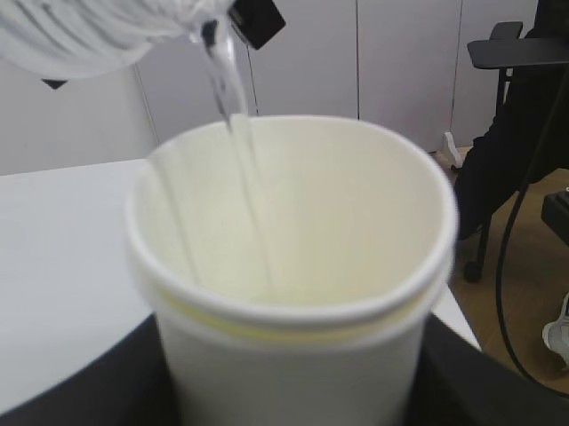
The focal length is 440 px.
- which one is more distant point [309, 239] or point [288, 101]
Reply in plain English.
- I think point [288, 101].
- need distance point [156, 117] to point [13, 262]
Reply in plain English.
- approx 1.25 meters
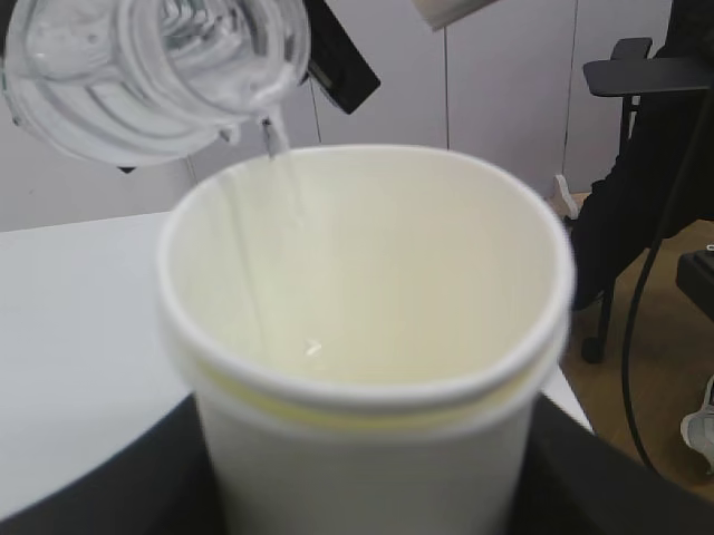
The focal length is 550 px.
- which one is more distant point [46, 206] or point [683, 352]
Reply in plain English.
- I think point [683, 352].
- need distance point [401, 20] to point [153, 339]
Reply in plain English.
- approx 1.40 meters
